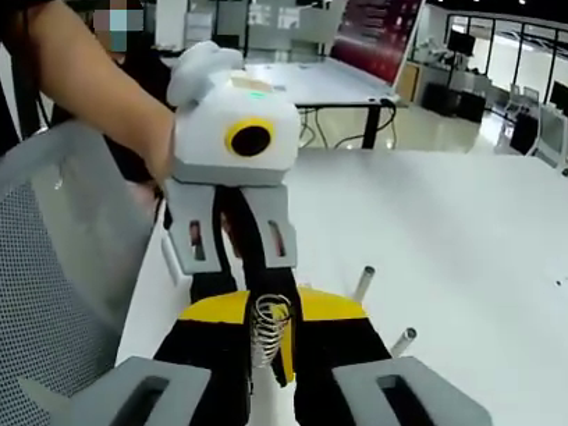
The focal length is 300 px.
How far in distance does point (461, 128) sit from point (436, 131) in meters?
0.715

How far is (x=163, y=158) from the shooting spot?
201 mm

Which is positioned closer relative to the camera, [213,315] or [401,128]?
[213,315]

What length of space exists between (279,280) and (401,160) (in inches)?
22.29

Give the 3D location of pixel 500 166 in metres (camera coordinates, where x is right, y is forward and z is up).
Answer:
(0.642, 0.693, 0.104)

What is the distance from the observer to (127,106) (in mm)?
210

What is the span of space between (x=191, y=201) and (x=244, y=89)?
73 millimetres

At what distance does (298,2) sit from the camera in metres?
4.630

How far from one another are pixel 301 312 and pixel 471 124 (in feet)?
17.254

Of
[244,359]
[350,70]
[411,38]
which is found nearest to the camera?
[244,359]

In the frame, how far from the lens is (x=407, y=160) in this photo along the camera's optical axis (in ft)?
2.118

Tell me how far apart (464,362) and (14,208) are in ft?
1.454

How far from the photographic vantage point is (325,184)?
1.698 ft

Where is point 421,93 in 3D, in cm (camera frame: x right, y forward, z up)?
(232.0, 423.2, 187.0)

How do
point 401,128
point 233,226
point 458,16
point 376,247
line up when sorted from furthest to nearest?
point 458,16 > point 401,128 > point 376,247 > point 233,226

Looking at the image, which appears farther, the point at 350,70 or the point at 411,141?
the point at 411,141

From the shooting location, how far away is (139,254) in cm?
33.4

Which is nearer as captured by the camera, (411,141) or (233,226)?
(233,226)

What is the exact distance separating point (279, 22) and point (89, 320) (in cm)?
595.7

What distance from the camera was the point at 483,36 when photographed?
165.07 inches

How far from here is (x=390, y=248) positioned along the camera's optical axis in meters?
0.387

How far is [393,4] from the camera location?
0.460m

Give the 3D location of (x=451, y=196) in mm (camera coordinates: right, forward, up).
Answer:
(332, 518, 19)
